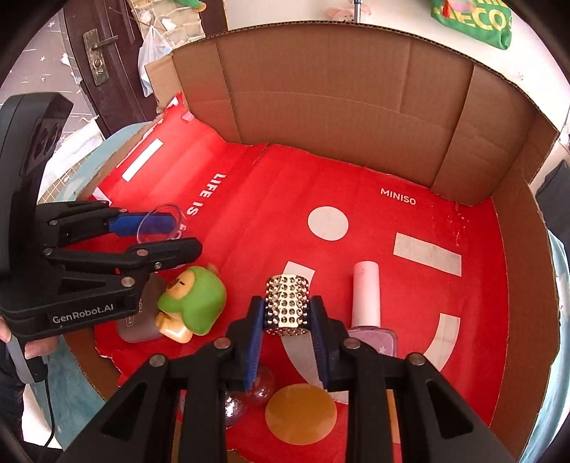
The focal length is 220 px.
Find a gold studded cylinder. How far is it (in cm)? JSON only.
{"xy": [288, 304], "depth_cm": 11.0}
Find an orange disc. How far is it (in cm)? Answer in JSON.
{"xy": [301, 415], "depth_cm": 8.8}
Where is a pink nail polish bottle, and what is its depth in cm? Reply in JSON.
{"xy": [367, 302], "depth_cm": 11.7}
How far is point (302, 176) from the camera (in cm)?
19.3
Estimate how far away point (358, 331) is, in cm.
10.7
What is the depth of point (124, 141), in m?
0.323
